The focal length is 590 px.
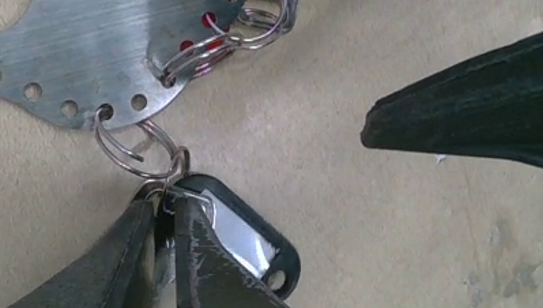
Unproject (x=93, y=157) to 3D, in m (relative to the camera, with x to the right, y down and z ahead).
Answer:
(-0.045, 0.001, 0.144)

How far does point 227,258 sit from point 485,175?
0.500 feet

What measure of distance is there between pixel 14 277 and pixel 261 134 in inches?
3.04

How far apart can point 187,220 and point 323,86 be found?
3.00 inches

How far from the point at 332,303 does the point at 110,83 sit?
100 mm

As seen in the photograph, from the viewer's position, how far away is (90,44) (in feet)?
0.454

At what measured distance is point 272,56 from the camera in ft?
0.560

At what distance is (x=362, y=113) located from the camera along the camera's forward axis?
0.630 feet

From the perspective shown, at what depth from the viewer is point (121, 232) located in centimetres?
11.4

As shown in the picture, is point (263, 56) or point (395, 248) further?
point (395, 248)

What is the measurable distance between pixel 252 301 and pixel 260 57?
9.7 cm

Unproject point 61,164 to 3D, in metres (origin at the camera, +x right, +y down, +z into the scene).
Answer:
(-0.052, 0.003, 0.139)

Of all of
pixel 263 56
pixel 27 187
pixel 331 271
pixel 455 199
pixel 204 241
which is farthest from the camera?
pixel 455 199

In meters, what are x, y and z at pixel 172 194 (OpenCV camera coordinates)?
(-0.026, 0.010, 0.152)

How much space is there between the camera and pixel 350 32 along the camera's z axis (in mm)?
186

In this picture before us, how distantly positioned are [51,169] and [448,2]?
147mm

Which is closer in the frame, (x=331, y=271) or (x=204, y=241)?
(x=204, y=241)

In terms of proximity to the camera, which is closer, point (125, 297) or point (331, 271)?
point (125, 297)

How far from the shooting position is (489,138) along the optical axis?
0.109 meters

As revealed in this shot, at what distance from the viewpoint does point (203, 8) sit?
15.3cm

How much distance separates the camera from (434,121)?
0.337 ft

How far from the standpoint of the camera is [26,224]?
0.136 m

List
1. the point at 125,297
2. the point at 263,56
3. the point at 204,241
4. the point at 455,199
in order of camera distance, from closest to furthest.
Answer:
1. the point at 125,297
2. the point at 204,241
3. the point at 263,56
4. the point at 455,199
